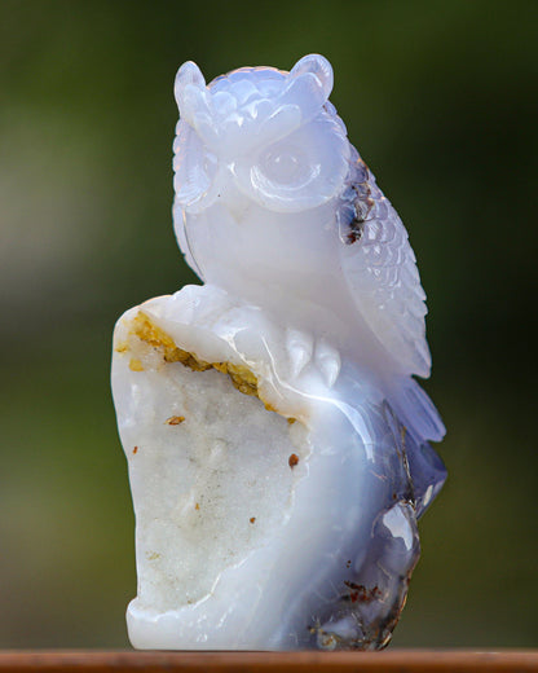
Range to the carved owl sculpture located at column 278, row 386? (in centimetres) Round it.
around 23 centimetres

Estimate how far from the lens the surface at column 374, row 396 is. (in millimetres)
around 238 millimetres

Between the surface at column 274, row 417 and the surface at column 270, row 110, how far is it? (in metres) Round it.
around 0.05 metres

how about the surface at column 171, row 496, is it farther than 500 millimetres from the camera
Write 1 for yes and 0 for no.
0

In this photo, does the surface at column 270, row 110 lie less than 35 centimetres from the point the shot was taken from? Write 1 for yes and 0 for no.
1

